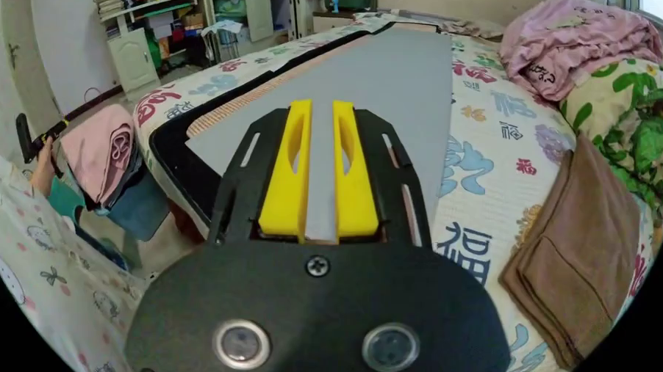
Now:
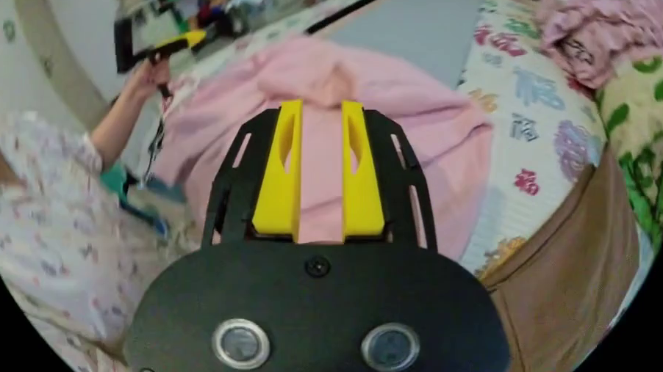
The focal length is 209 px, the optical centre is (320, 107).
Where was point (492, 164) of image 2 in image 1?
[496, 158]
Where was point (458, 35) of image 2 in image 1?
[439, 67]
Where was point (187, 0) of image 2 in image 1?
[163, 19]
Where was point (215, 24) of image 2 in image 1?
[186, 50]
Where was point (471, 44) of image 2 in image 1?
[452, 74]
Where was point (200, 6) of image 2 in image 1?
[173, 30]
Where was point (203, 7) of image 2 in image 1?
[177, 31]
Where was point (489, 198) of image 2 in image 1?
[503, 182]
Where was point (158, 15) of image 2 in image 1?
[131, 29]
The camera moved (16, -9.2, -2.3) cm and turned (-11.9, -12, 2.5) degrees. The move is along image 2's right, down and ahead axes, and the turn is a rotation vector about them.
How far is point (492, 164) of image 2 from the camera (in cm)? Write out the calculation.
Same point in image 1: (496, 158)
Lens distortion: too large to triangulate
Estimated depth: about 34.9 cm
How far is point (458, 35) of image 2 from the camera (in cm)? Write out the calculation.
Same point in image 1: (439, 67)
Lens distortion: too large to triangulate
Estimated depth: about 74.5 cm
